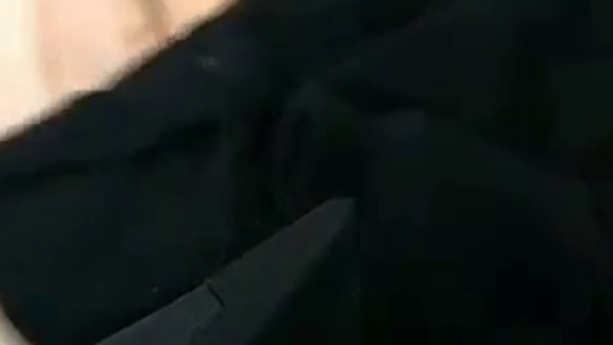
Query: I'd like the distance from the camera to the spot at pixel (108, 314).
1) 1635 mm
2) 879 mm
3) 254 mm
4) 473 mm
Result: 3)
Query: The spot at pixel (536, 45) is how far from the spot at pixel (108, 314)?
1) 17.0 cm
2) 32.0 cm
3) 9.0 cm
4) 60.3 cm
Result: 1)
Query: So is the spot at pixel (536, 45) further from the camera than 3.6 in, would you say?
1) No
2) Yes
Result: 2)
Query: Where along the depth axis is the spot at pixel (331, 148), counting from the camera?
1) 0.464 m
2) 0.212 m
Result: 2)
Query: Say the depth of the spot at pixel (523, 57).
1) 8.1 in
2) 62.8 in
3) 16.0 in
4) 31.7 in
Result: 1)
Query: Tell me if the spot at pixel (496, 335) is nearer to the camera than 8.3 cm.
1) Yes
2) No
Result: 2)
